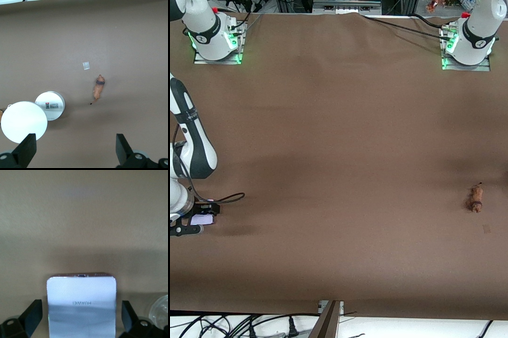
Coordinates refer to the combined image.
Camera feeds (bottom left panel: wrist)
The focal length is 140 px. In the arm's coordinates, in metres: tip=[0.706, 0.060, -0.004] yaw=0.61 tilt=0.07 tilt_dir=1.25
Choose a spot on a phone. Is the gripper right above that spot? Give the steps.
Phone: at (81, 307)
Going straight down, the gripper lands at: (83, 304)
Gap right in the picture ≈ -0.002 m
Gap up in the picture ≈ 0.006 m (measured in the arm's xy plane; from this camera angle, the point appears below the landing spot)
Picture right, in the arm's axes = (cos(yaw), sin(yaw)) = (cos(0.61), sin(0.61)) = (0.820, 0.573)
Picture up, in the arm's axes = (-sin(yaw), cos(yaw)) = (-0.573, 0.820)
Move = gap right * picture right + gap up * picture up = -0.002 * (0.820, 0.573) + 0.006 * (-0.573, 0.820) = (-0.005, 0.004) m
New position = tip + move = (0.706, 0.060) + (-0.005, 0.004) = (0.701, 0.064) m
Distance to move = sqrt((-0.005)^2 + 0.004^2) = 0.006 m
Lined up (within 0.02 m)? 0.006 < 0.02, so yes
